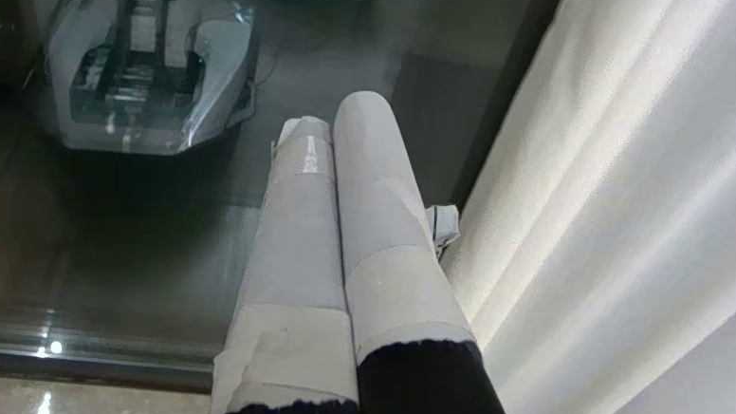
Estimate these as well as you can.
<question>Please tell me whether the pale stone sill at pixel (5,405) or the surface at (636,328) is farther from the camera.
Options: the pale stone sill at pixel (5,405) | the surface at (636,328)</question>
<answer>the pale stone sill at pixel (5,405)</answer>
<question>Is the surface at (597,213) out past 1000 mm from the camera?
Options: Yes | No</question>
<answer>No</answer>
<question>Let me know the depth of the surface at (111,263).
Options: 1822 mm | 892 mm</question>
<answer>892 mm</answer>
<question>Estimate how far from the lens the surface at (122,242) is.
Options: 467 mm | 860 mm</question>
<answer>860 mm</answer>
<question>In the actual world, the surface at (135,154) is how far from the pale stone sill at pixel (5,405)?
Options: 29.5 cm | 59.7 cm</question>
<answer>59.7 cm</answer>
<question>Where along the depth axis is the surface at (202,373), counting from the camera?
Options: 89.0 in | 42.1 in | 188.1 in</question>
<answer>42.1 in</answer>
